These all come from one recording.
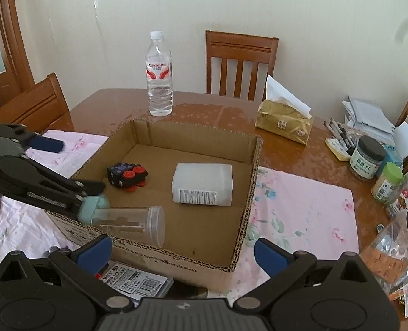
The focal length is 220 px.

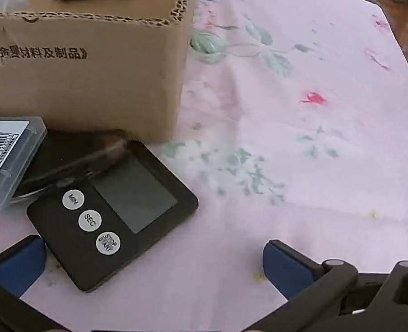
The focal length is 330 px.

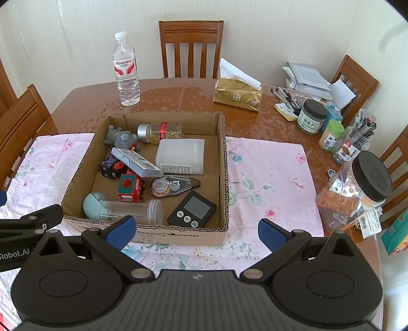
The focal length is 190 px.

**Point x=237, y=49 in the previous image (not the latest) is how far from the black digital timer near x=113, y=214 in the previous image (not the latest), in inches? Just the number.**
6.0

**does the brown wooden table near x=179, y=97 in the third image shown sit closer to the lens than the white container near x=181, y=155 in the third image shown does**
No.

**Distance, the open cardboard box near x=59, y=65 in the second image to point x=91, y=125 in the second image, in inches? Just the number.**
1.5

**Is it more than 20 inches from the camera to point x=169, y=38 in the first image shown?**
Yes.

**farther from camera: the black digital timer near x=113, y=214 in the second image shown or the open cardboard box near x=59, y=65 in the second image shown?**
black digital timer

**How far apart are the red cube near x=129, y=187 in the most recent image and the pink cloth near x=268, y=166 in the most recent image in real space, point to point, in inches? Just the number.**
11.0

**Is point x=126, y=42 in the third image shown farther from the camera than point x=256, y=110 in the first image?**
No.

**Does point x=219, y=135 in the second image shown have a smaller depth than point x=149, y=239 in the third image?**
Yes.

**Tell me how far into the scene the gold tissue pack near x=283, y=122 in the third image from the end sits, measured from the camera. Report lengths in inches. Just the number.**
18.9

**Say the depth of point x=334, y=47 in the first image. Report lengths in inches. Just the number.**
36.8

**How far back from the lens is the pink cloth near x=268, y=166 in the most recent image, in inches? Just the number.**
15.1

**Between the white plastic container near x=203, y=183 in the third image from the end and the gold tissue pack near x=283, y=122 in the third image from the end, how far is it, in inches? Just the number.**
11.2

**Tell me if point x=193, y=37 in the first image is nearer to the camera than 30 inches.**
No.

